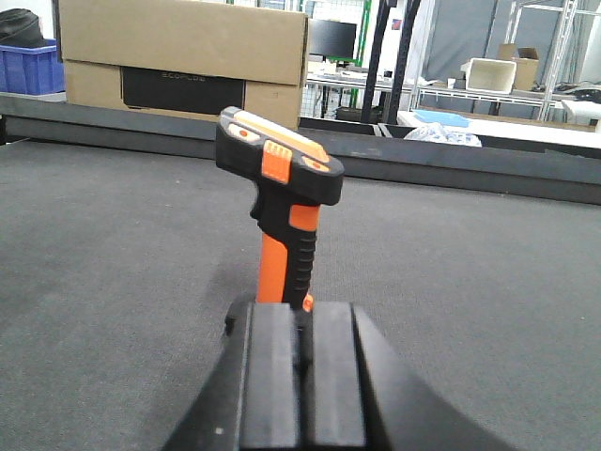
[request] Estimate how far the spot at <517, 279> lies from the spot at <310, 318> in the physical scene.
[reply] ~20.3 inches.
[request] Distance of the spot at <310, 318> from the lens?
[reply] ~4.2 inches.
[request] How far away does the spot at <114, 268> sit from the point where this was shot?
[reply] ~19.3 inches.
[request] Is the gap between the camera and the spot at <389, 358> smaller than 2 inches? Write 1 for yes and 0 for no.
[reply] 0
